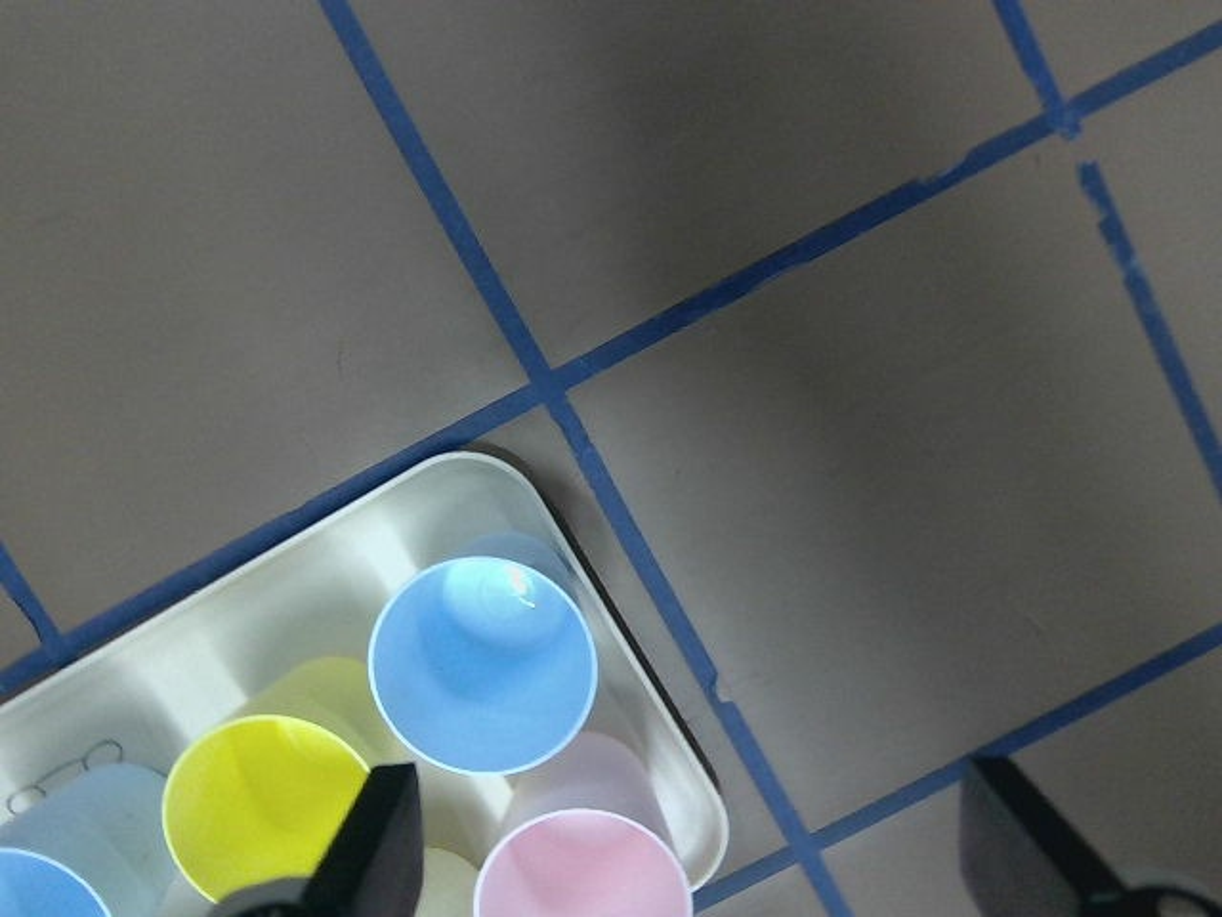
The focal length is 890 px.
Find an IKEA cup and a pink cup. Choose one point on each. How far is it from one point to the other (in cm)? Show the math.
IKEA cup: at (482, 648), depth ~ 37.6 cm
Pink cup: at (575, 860), depth ~ 35.6 cm
Gap across the image ~ 9.0 cm
Depth gap = 37.6 - 35.6 = 2.0 cm
Total distance = sqrt(gap across the image**2 + depth gap**2) = sqrt(9.0**2 + 2.0**2) = 9.2 cm
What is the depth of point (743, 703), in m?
0.40
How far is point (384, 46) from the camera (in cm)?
35.2
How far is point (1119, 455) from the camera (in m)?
0.39
